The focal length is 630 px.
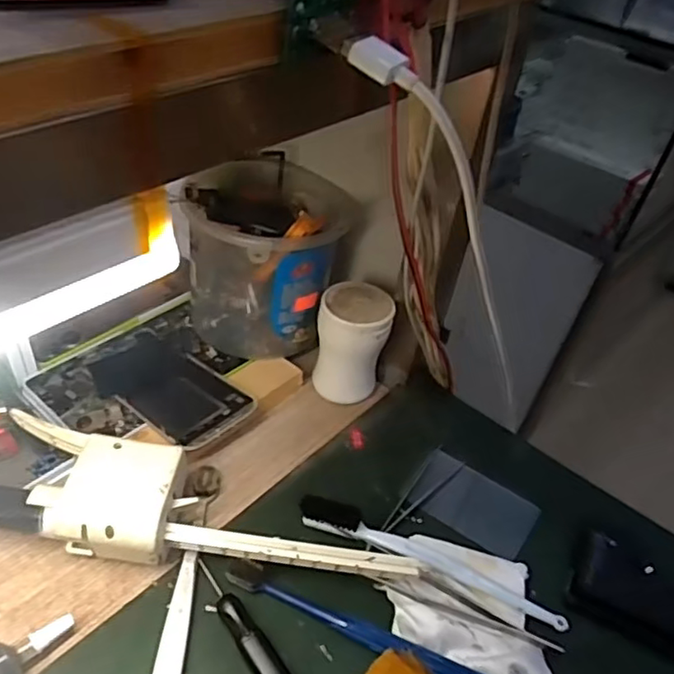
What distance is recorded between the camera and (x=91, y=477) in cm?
35.4

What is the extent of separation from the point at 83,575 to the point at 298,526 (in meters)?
0.133

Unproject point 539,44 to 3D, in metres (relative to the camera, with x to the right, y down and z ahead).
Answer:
(0.419, -0.605, 1.388)

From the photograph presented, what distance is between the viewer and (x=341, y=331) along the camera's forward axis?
0.446 metres

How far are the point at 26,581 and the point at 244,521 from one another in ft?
0.435

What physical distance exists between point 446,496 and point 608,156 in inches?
27.57

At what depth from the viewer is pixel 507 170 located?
3.404 ft

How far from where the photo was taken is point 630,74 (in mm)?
897

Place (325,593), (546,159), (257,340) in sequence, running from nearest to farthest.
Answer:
(325,593), (257,340), (546,159)

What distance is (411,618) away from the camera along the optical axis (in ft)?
1.134

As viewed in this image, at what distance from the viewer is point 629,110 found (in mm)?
912

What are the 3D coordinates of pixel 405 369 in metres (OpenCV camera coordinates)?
(0.053, 0.027, 0.495)

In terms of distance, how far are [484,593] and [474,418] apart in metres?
0.155

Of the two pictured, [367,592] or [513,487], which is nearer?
[367,592]

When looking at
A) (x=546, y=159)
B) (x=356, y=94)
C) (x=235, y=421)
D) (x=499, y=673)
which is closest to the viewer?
(x=356, y=94)

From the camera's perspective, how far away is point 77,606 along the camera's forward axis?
34.5cm

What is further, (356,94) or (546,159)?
(546,159)

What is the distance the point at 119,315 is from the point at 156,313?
0.120 feet

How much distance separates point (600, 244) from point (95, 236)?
0.952 m

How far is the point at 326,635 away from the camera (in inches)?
13.69

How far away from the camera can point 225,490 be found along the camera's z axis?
41.8 cm

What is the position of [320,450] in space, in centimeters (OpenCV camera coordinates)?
(-1.3, 8.4, 45.6)

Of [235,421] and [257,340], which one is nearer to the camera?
[235,421]
